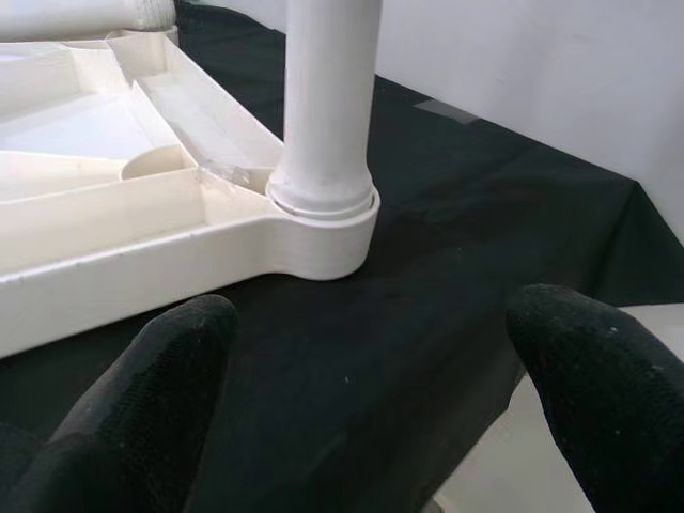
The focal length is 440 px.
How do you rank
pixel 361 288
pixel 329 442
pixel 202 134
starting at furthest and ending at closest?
pixel 202 134
pixel 361 288
pixel 329 442

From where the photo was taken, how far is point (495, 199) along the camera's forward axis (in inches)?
12.16

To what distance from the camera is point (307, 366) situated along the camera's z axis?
177 millimetres

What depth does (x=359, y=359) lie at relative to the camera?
0.184 meters

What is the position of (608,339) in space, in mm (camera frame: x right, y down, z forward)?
(41, 13, 70)

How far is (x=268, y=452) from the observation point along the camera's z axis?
0.489 feet

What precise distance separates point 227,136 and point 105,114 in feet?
0.298

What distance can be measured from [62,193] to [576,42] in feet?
1.231

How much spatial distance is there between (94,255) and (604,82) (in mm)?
376

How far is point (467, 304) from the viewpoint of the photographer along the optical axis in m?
0.220

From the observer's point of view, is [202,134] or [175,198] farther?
[202,134]

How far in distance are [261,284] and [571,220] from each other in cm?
21.7

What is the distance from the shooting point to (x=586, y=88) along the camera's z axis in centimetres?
35.9

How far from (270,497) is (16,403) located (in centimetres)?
9.3

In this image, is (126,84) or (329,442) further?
(126,84)

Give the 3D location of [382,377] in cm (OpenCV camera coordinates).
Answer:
(1.4, 5.1, 18.2)

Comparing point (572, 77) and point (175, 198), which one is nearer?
point (175, 198)

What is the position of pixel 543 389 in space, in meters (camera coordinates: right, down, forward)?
(0.037, 0.025, 0.083)

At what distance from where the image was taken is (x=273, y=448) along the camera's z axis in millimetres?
151

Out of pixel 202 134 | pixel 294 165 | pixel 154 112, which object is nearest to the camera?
pixel 294 165

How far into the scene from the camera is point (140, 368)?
0.221 ft

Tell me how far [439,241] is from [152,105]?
0.189 m

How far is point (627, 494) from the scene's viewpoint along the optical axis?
6.5 cm
